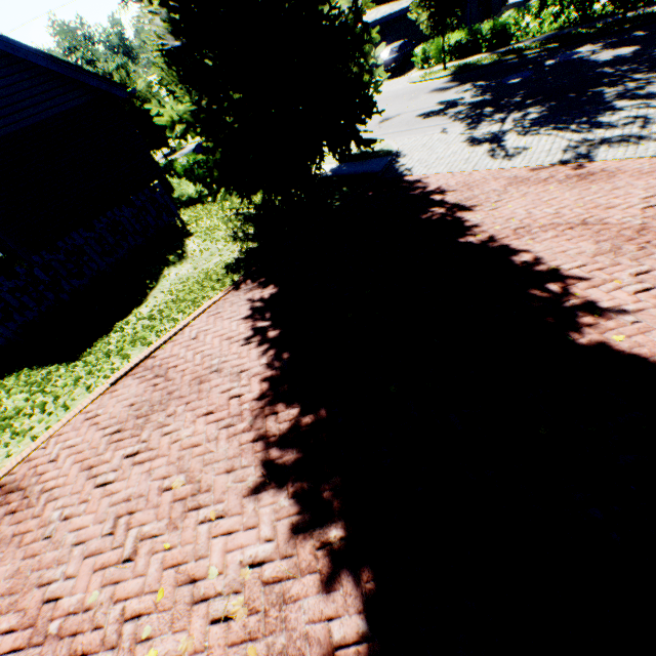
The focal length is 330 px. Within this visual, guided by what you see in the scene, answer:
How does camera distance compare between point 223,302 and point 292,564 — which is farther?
point 223,302

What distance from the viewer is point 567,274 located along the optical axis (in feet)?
15.9

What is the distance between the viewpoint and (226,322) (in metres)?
6.43

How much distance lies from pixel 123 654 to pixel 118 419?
121 inches

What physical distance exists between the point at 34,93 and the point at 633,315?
14833mm

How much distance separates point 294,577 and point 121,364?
5.39 metres

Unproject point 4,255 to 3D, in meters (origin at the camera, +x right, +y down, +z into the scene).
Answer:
(-16.48, -3.68, 16.72)

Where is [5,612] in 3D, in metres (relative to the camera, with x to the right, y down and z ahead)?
(-3.28, 2.90, 3.34)

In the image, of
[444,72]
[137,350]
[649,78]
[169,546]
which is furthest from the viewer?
[444,72]

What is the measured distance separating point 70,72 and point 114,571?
12.8 meters

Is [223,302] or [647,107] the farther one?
[647,107]

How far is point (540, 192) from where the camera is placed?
7.24 meters

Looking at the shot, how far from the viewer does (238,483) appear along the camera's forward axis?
12.0 feet

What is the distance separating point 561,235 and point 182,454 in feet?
22.7

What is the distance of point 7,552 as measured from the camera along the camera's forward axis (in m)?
3.87

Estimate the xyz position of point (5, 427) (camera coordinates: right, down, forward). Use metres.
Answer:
(-5.67, 1.76, 5.77)

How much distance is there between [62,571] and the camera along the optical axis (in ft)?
11.4

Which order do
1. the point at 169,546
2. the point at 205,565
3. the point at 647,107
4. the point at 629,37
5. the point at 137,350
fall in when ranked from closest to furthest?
the point at 205,565
the point at 169,546
the point at 137,350
the point at 647,107
the point at 629,37

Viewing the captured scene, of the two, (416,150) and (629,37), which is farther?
(629,37)

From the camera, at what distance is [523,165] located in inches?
343

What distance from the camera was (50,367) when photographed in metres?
6.91

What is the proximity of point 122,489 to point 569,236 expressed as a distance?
7.72 meters

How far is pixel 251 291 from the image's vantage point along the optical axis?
7148 millimetres
